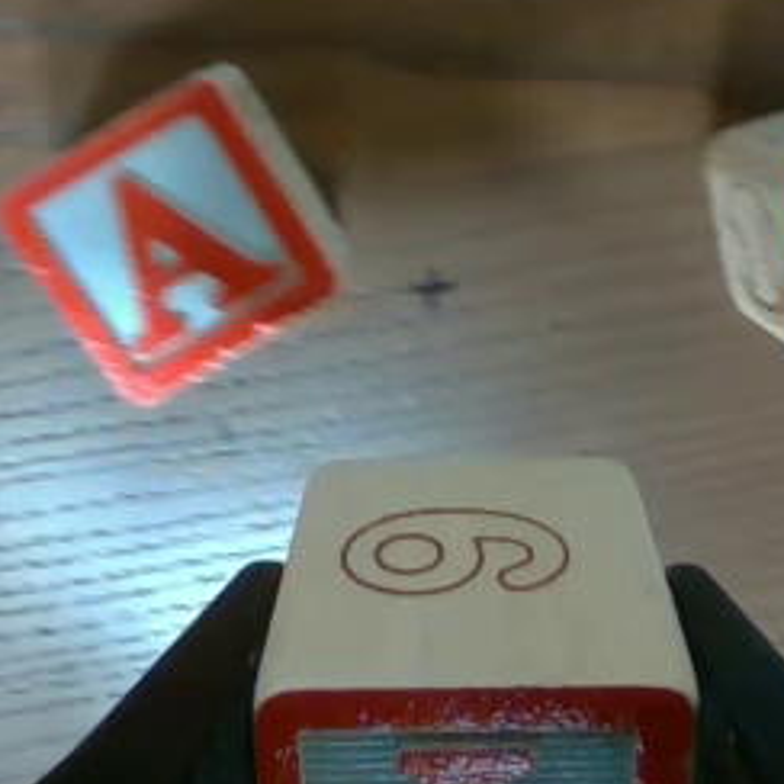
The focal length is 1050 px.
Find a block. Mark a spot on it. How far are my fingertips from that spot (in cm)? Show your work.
Where the fingertips would meet: at (456, 618), depth ≈ 9.5 cm
Block: at (477, 676), depth ≈ 7.0 cm
Forward = object depth - fingertip depth = 7.0 - 9.5 = -2.5 cm
Right of the fingertips ≈ 0.2 cm
Down from the fingertips ≈ -0.5 cm
Distance = √(forward² + right² + down²) = √((-2.5)² + 0.2² + (-0.5)²) = 2.6 cm
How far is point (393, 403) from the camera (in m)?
0.159
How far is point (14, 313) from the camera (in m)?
0.148
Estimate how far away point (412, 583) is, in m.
0.079
